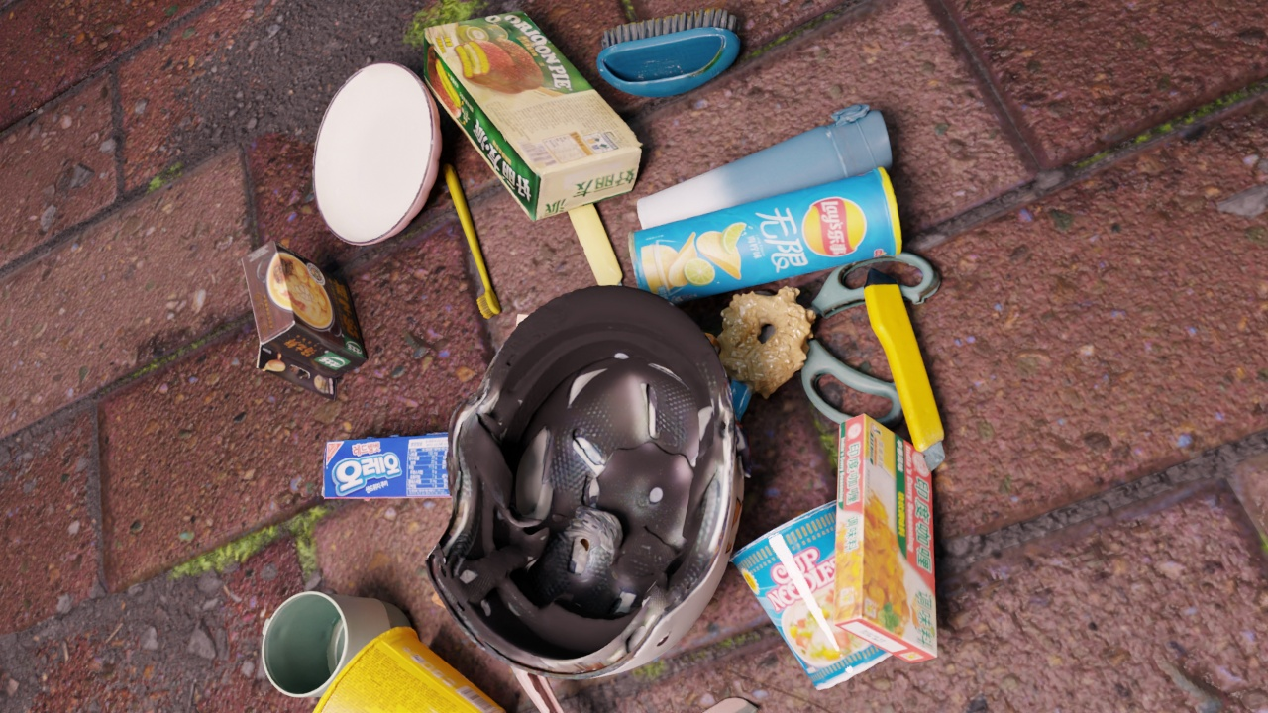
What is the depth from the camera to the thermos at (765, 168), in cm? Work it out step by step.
Edge pixels: (637, 202), (889, 136)
Real size parallel to the image plane: about 22.5 cm
Apparent size = sqrt((889 - 637)^2 + (202 - 136)^2) = 260 px
Focal length: about 910 px
Depth = focal length * real size / apparent size = 910 * 22.5 / 260 = 78.8 cm
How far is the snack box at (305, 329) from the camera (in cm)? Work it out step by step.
Edge pixels: (269, 243), (332, 397)
Real size parallel to the image plane: about 16.5 cm
Apparent size = sqrt((332 - 269)^2 + (397 - 243)^2) = 166 px
Depth = focal length * real size / apparent size = 910 * 16.5 / 166 = 90.5 cm
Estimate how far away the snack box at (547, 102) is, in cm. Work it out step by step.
Edge pixels: (457, 22), (602, 200)
Real size parallel to the image plane: about 22.3 cm
Apparent size = sqrt((602 - 457)^2 + (200 - 22)^2) = 230 px
Depth = focal length * real size / apparent size = 910 * 22.3 / 230 = 88.2 cm
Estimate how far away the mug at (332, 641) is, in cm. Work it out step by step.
Edge pixels: (281, 692), (392, 604)
Real size parallel to the image plane: about 12.1 cm
Apparent size = sqrt((392 - 281)^2 + (692 - 604)^2) = 142 px
Depth = focal length * real size / apparent size = 910 * 12.1 / 142 = 77.5 cm
